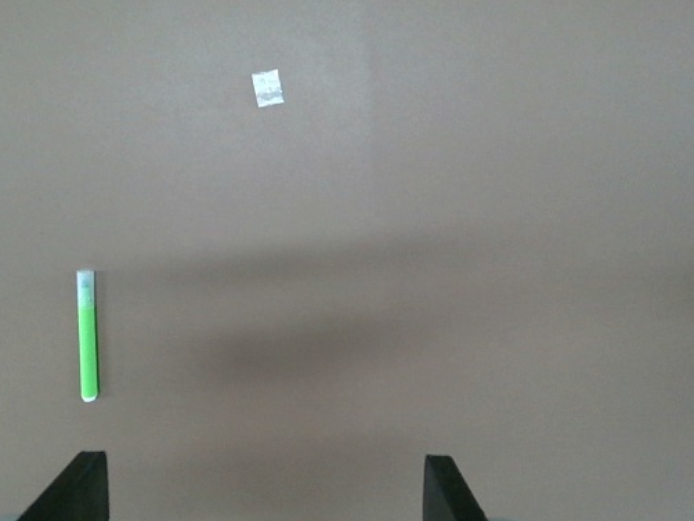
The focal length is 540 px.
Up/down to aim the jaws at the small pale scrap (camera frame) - Up
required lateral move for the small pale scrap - Left
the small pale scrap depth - 48.2 cm
